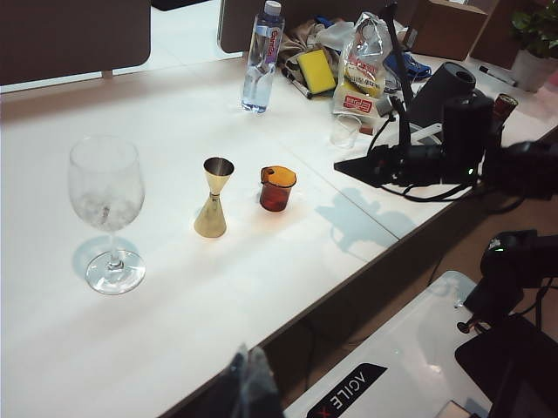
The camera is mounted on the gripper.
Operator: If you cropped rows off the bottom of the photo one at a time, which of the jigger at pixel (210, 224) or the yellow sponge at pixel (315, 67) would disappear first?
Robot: the jigger
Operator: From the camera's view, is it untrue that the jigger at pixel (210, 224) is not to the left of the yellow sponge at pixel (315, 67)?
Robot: yes
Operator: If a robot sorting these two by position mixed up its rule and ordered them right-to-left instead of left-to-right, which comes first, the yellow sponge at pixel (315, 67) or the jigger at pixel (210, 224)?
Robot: the yellow sponge
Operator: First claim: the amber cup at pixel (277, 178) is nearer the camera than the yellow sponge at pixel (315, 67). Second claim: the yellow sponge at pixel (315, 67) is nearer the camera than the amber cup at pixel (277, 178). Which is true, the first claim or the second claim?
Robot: the first claim
